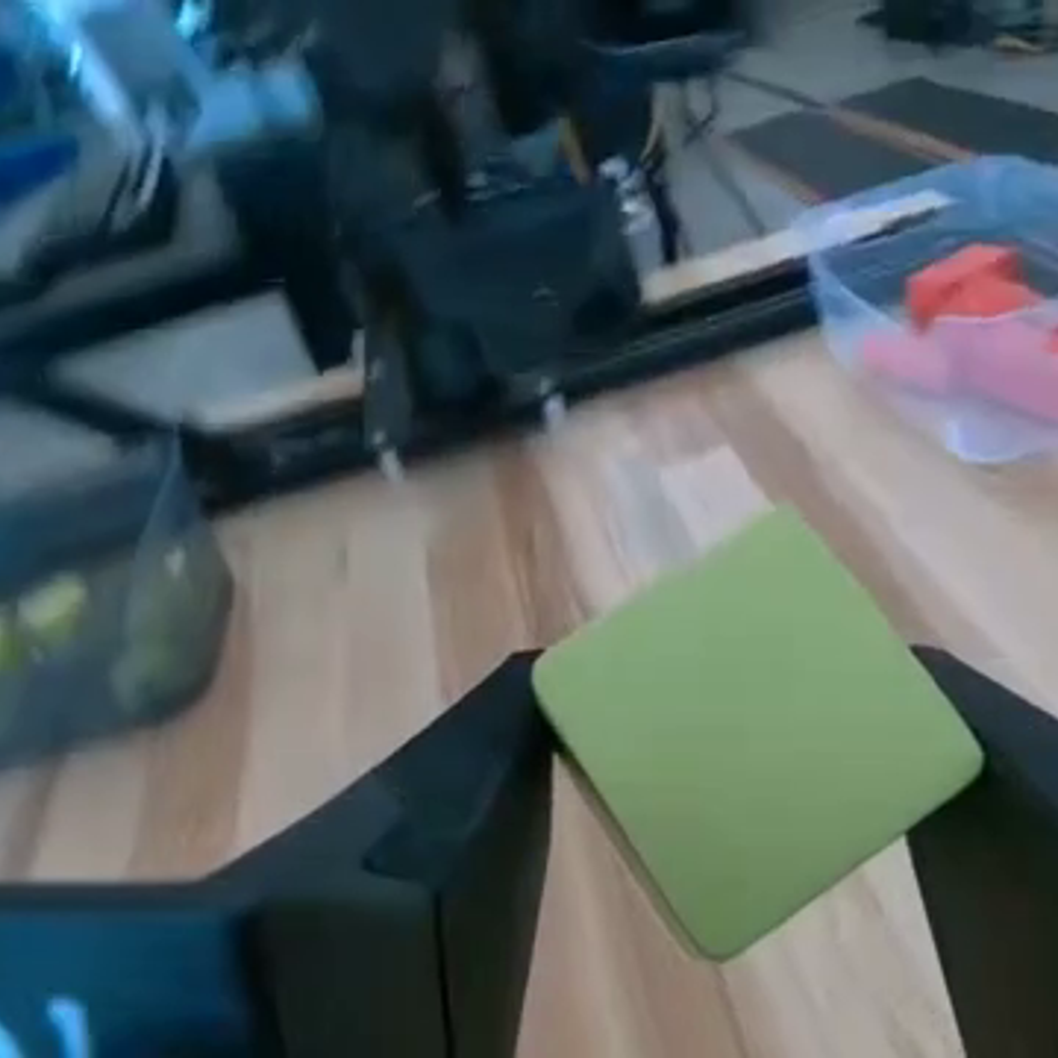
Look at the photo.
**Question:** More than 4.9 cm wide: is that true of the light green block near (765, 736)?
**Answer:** no

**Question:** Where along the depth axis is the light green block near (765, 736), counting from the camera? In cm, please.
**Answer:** 8.1 cm

